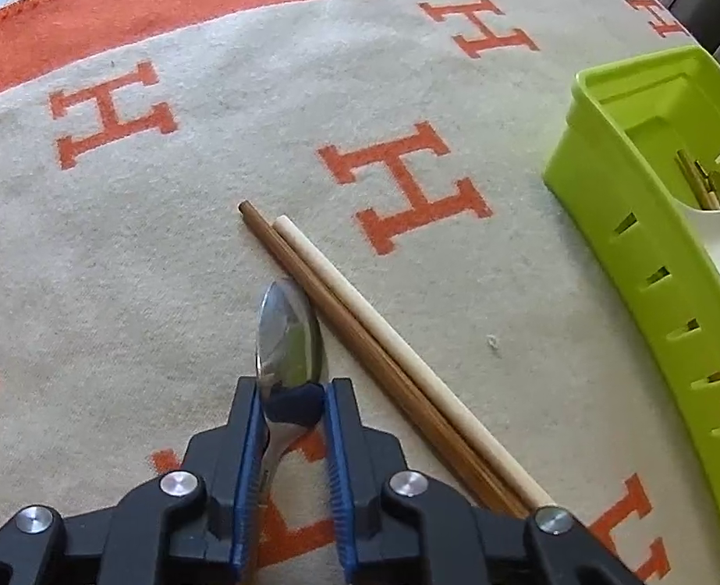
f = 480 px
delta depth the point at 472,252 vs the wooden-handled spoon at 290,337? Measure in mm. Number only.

28

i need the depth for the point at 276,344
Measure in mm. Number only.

125

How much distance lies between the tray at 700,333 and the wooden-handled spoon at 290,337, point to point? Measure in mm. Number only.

129

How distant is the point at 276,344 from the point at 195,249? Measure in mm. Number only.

42

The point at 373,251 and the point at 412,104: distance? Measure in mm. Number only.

66

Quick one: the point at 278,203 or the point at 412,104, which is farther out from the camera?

point at 412,104

